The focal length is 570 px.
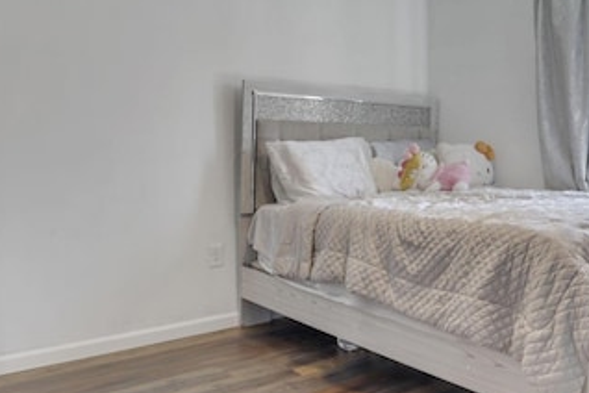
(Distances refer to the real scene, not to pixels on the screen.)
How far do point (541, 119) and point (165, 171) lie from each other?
7.76ft

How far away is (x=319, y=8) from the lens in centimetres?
388

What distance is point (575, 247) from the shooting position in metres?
1.77

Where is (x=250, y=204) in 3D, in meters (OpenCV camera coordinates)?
(-0.25, 0.04, 3.51)

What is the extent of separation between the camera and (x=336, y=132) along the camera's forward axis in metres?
3.83

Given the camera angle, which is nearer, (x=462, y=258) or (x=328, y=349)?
(x=462, y=258)

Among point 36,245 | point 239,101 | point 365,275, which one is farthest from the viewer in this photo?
point 239,101

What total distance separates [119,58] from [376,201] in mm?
1583

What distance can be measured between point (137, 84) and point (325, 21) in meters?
1.41

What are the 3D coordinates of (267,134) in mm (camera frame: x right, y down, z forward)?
(-155, -389, 3535)

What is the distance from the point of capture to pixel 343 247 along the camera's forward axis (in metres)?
2.72

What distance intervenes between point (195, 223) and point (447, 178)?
159 cm

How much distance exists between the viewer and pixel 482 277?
77.9 inches

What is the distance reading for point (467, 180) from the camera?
141 inches

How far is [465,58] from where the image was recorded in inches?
164

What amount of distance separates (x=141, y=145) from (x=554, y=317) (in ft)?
7.64

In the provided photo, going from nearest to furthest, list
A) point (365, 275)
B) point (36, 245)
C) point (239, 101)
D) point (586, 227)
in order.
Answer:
point (586, 227) → point (365, 275) → point (36, 245) → point (239, 101)

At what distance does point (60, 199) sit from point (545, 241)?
92.2 inches

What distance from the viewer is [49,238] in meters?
3.01

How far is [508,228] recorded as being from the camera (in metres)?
1.97

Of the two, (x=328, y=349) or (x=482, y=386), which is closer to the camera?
(x=482, y=386)

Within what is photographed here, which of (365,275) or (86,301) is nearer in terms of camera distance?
(365,275)

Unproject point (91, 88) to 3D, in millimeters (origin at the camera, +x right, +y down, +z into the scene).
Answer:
(-1049, -574, 3069)
